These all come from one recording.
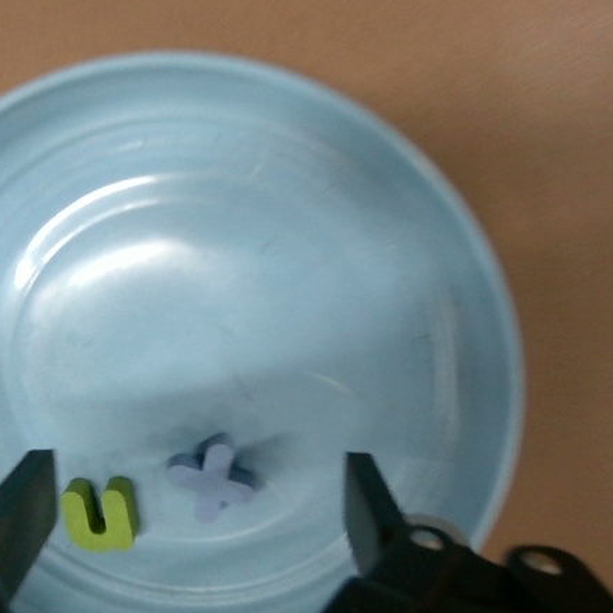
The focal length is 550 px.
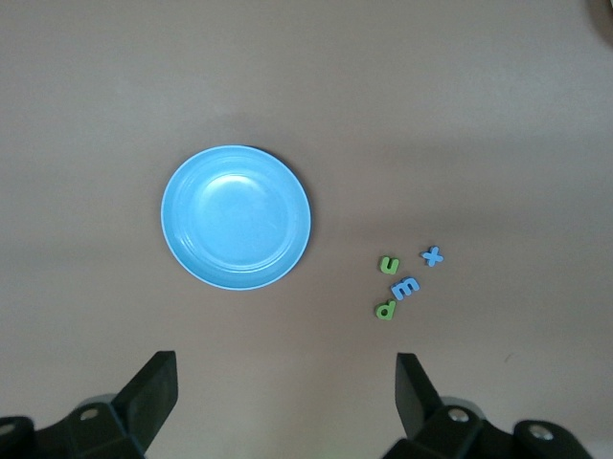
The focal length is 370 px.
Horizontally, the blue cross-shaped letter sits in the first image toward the left.
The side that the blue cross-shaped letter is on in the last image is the right.
